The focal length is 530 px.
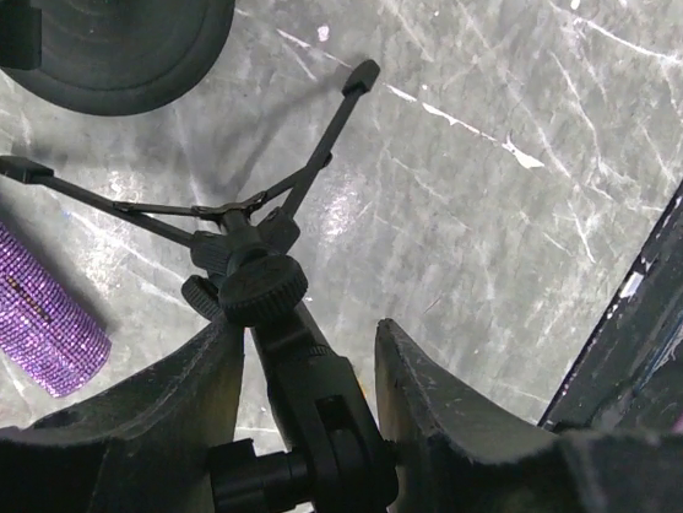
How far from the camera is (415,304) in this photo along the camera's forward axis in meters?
0.329

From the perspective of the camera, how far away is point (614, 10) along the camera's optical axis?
11.75 inches

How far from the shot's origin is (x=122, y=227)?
269mm

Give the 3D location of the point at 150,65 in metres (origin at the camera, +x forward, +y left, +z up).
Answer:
(0.236, 0.085, 0.085)

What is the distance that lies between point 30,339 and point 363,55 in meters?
0.212

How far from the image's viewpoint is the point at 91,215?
0.864 feet

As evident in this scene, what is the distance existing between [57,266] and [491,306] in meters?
0.256

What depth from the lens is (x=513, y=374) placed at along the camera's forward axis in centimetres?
36.8

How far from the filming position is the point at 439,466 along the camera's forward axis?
0.227 ft

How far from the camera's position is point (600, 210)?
0.341 m

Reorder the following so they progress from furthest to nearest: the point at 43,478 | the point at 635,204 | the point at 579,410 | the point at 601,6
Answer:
the point at 579,410, the point at 635,204, the point at 601,6, the point at 43,478

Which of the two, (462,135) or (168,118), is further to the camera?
(462,135)

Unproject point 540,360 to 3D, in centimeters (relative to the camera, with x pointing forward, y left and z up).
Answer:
(37.0, -13.9, -7.3)

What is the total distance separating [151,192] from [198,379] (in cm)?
19.2

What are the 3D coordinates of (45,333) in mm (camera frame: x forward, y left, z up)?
(243, 138, -36)

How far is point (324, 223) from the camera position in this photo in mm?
296

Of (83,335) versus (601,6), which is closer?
(83,335)

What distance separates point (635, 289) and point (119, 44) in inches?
13.86

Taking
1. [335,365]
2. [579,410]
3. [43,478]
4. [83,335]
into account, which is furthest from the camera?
[579,410]

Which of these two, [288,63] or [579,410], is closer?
[288,63]

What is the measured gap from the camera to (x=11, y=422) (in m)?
0.287

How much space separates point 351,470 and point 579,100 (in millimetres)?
283

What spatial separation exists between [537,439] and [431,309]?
0.877 ft
